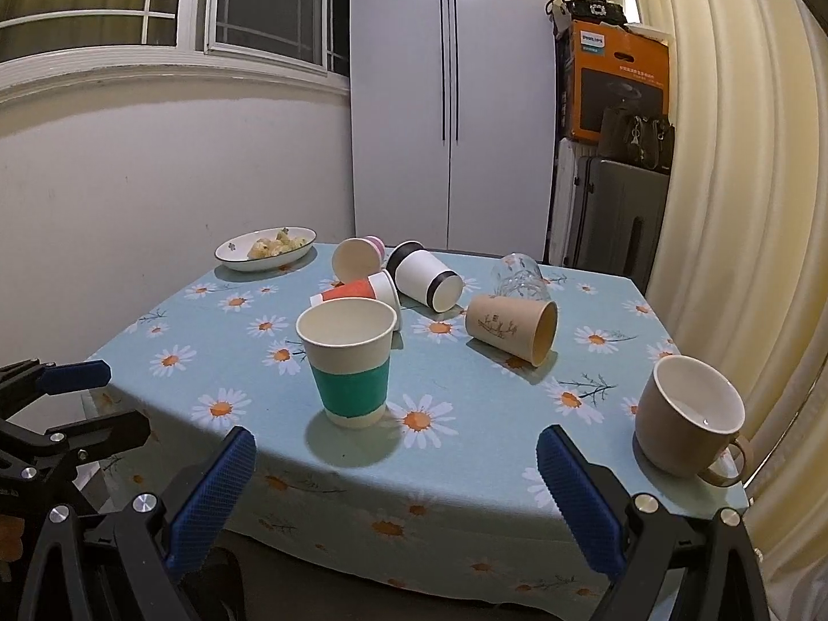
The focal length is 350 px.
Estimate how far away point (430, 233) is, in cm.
175.5
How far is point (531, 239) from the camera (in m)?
1.618
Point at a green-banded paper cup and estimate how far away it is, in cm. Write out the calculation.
Location: (361, 324)
Edge pixels: (333, 422), (349, 297)
Span in the image = sqrt((349 - 333)^2 + (422 - 297)^2) = 126 px
Actual span: about 10.4 cm
Depth = focal length * actual span / span in the image = 350 * 10.4 / 126 = 28.9 cm
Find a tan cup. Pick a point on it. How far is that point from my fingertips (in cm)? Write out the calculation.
Where the fingertips would meet: at (396, 431), depth: about 12.9 cm
Tan cup: at (520, 327), depth: about 32.8 cm
Forward = object depth - fingertip depth = 32.8 - 12.9 = 19.9 cm
Right of the fingertips: about 12.2 cm
Down from the fingertips: about -4.4 cm
Straight-line distance = sqrt(forward^2 + right^2 + down^2) = sqrt(19.9^2 + 12.2^2 + (-4.4)^2) = 23.8 cm
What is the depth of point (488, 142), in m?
1.433
